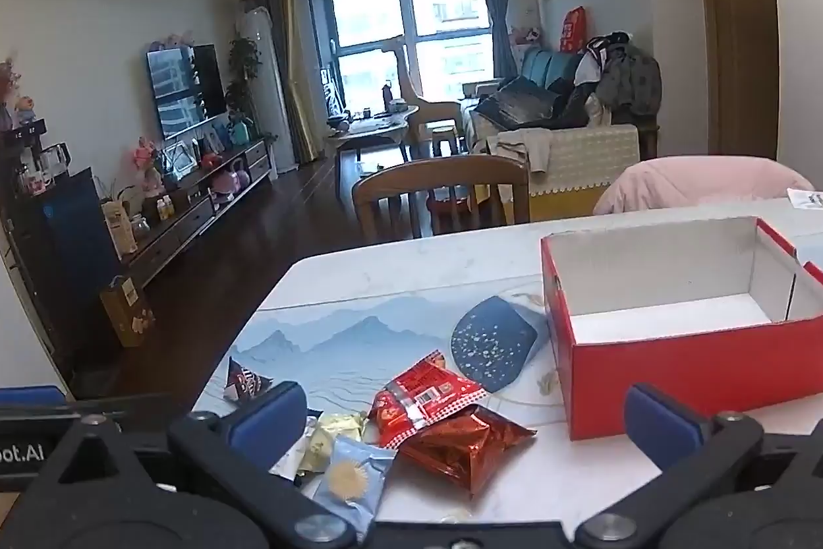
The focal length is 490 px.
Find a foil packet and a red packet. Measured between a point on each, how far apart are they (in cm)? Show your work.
Foil packet: pixel (351, 485), depth ~ 35.7 cm
Red packet: pixel (428, 393), depth ~ 41.8 cm
Difference across the image ~ 8.7 cm
Depth difference = 41.8 - 35.7 = 6.1 cm
Total distance = sqrt(difference across the image**2 + depth difference**2) = sqrt(8.7**2 + 6.1**2) = 10.6 cm
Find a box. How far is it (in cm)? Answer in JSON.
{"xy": [709, 312], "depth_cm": 54.6}
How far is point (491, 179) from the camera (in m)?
1.222
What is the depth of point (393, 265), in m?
0.776
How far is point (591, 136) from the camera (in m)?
2.097
